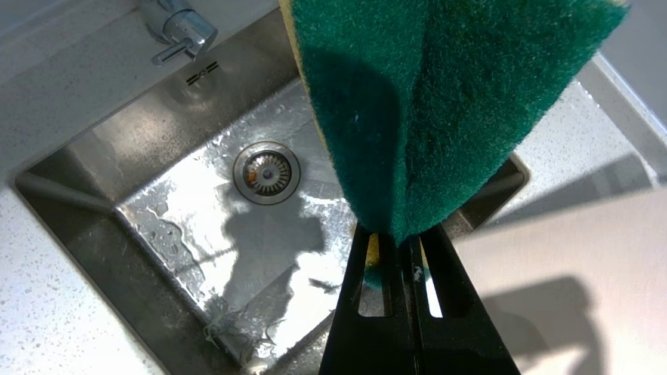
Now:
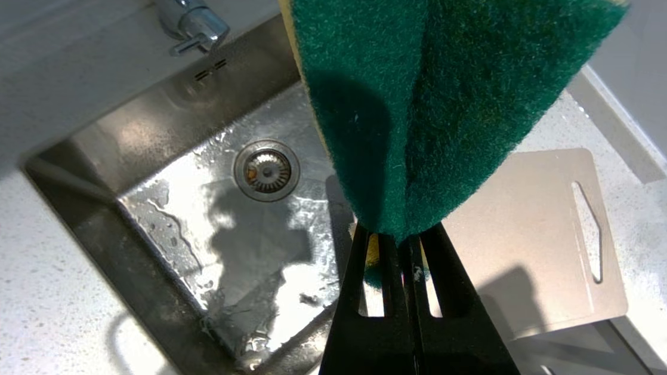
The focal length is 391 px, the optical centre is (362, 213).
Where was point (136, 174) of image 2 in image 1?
[134, 182]
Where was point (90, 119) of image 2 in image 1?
[80, 131]
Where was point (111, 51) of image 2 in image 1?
[97, 59]
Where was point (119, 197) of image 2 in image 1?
[118, 206]
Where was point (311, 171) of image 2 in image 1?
[312, 171]
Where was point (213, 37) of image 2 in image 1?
[200, 41]
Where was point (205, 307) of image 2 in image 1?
[209, 315]
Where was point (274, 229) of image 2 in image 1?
[276, 233]
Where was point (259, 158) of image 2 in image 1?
[258, 160]
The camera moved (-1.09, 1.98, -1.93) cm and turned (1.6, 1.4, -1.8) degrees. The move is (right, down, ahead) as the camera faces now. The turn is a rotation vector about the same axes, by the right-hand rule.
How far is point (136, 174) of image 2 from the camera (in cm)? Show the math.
Match in image 1: (134, 182)
Lens distortion: small
Corrected for the turn = (134, 182) rotated by (-1.6, -1.4, 1.8) degrees = (122, 185)
Shift in x = 122 - 136 = -14 px
Pixels from centre = 122 - 362 = -240 px
Depth = (focal length × move right - pixels from centre × move ahead) / shift = (391 × (-1.09) - (-240) × (-1.93)) / (-14) = (-426.19 - 463.2) / (-14) = -889.39 / (-14) = 63.5 cm
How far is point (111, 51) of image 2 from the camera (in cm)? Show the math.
Match in image 1: (97, 59)
Lens distortion: small
Corrected for the turn = (97, 59) rotated by (-1.6, -1.4, 1.8) degrees = (91, 61)
Shift in x = 91 - 111 = -20 px
Pixels from centre = 91 - 362 = -271 px
Depth = (focal length × move right - pixels from centre × move ahead) / shift = (391 × (-1.09) - (-271) × (-1.93)) / (-20) = (-426.19 - 523.03) / (-20) = -949.22 / (-20) = 47.5 cm
